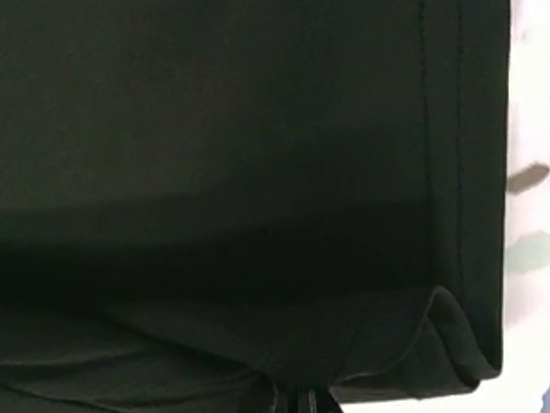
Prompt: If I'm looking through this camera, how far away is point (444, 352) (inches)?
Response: approx. 7.2in

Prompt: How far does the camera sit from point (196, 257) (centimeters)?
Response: approx. 18.5cm

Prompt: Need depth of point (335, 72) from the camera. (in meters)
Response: approx. 0.159m

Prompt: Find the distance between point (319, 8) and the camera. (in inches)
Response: approx. 6.0in

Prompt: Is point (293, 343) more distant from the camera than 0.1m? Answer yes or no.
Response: yes

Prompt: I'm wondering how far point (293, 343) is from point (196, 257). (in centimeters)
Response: approx. 3.4cm

